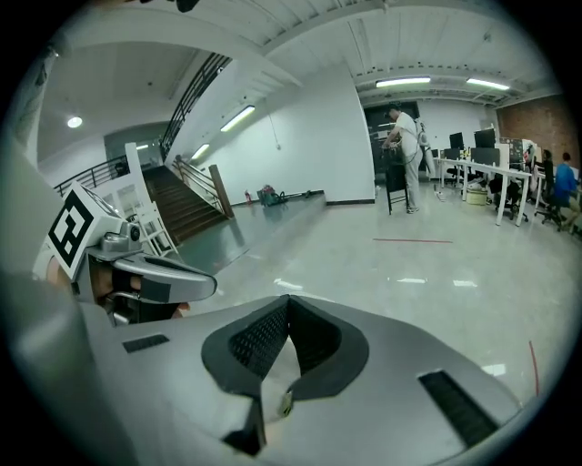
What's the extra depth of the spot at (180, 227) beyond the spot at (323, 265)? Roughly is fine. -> 1.1 metres
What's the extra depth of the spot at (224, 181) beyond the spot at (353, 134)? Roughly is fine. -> 2.1 metres
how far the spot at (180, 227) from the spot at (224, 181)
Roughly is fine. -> 2.5 metres
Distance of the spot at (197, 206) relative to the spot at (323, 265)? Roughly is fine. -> 3.2 metres
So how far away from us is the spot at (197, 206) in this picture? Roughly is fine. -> 2.9 metres
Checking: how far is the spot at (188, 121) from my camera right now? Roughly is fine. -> 2.3 metres
